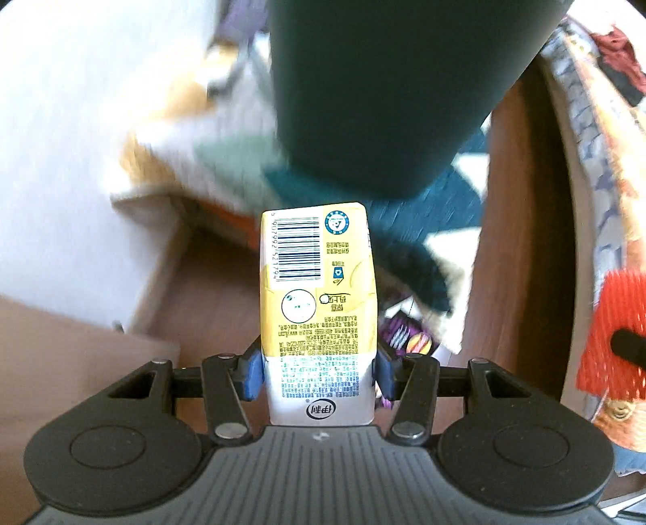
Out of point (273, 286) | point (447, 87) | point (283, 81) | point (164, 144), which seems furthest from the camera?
point (164, 144)

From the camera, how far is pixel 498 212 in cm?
79.0

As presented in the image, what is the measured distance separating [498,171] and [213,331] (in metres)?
0.961

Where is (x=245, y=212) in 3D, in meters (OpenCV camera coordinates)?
(-0.096, -0.073, 0.384)

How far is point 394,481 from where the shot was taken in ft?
0.148

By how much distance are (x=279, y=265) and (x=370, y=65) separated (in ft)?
0.528

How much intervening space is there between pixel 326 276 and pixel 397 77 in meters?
0.160

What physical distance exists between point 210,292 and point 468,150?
1.871ft

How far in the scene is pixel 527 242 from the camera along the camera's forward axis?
2.547 ft

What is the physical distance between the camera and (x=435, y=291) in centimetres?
35.2

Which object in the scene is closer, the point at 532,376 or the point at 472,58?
the point at 472,58

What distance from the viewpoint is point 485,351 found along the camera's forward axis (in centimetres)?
66.7

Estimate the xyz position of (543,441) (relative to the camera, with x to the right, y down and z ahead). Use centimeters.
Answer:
(5.0, 3.8, 4.5)

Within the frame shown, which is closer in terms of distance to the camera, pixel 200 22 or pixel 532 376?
pixel 200 22

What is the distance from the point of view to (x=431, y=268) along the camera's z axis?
33.6 centimetres

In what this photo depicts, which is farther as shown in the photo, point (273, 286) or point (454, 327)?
point (454, 327)

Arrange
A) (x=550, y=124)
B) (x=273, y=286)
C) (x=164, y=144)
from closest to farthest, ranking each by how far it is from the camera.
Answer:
1. (x=273, y=286)
2. (x=164, y=144)
3. (x=550, y=124)

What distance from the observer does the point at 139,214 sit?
0.463 meters

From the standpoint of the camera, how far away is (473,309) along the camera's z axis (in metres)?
0.694

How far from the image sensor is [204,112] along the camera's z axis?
0.345 m

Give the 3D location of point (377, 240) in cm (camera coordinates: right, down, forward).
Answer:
(6.6, -3.1, 33.7)

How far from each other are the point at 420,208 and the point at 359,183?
7.7 centimetres

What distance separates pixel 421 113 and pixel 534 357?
0.804 m
